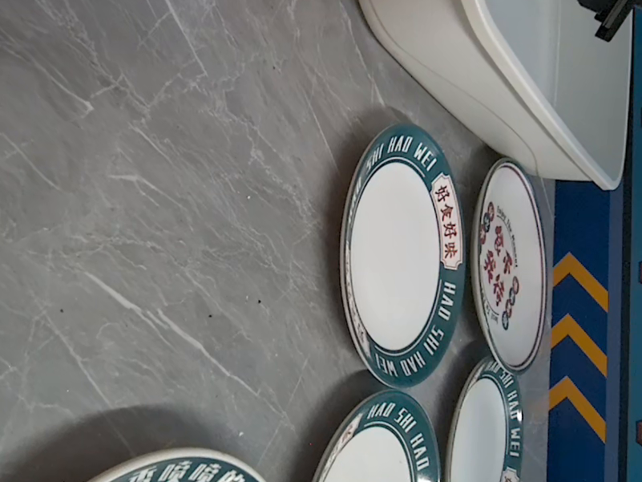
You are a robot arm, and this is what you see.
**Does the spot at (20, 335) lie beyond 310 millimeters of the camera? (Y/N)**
N

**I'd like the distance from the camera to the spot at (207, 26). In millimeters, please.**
From the viewpoint of this photo, the spot at (207, 26) is 276 millimeters away.

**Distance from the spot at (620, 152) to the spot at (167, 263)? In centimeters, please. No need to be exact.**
The actual distance between the spot at (167, 263) and the spot at (620, 152) is close to 56 centimeters.

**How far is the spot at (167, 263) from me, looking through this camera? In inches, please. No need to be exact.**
Looking through the camera, the spot at (167, 263) is about 10 inches away.

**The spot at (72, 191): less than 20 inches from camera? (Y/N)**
Y

